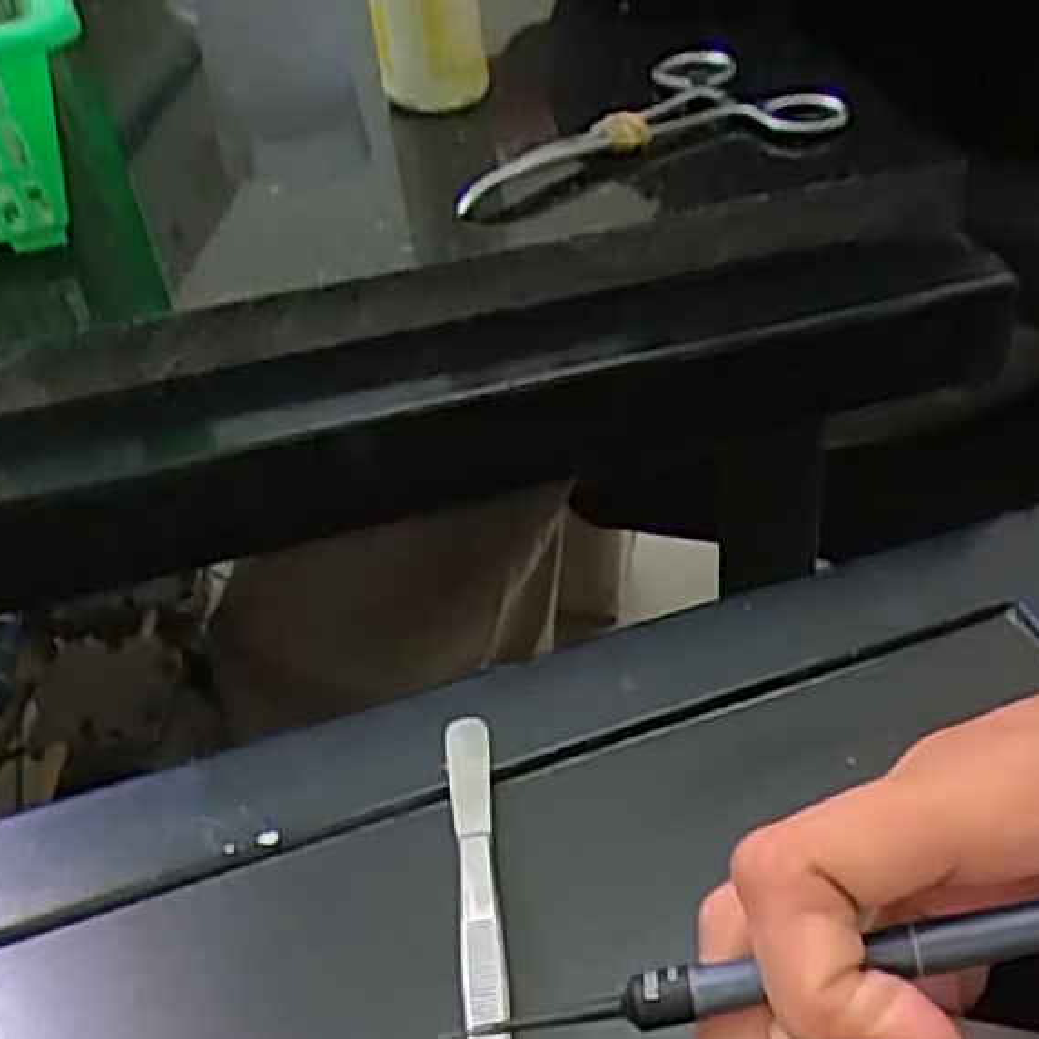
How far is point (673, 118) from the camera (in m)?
0.351
